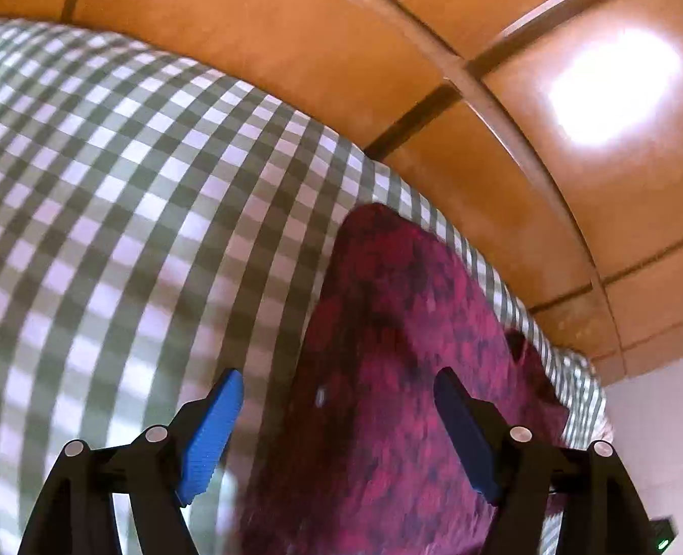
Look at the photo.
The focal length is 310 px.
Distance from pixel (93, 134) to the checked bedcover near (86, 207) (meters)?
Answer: 0.050
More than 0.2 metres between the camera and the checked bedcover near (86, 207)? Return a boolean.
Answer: false
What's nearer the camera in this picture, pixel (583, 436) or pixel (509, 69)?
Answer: pixel (509, 69)
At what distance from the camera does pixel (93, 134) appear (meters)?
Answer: 0.118
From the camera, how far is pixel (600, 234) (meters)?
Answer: 0.266
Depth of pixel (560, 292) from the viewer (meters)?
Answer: 0.377
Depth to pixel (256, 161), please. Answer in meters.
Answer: 0.183
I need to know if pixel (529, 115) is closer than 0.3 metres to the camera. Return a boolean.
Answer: true
